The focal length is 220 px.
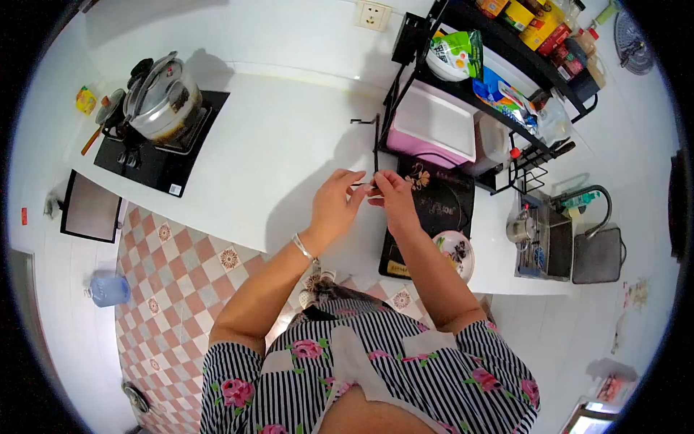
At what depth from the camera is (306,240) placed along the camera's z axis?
1.123 feet

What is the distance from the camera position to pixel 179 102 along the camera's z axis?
16.78 inches

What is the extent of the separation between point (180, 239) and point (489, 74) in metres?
1.902

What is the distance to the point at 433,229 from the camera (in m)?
0.594

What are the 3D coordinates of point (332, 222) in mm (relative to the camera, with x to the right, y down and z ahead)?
(-24, 28, 351)

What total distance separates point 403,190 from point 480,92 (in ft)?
1.180

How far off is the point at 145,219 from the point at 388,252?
1.862 m

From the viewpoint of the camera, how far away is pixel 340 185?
36.6cm

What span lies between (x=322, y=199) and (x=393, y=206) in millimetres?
120

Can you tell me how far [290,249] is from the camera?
33.1cm

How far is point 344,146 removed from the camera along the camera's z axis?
0.674 metres

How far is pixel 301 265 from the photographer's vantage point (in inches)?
12.92

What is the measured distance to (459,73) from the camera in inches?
15.27

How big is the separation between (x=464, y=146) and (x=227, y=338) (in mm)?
748

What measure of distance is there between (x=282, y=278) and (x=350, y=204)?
0.529 feet

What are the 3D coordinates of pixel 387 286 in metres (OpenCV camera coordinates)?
(0.263, 0.545, 1.405)

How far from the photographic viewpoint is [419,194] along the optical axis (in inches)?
24.07

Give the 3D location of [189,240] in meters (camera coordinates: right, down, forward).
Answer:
(-1.127, 0.249, 1.275)
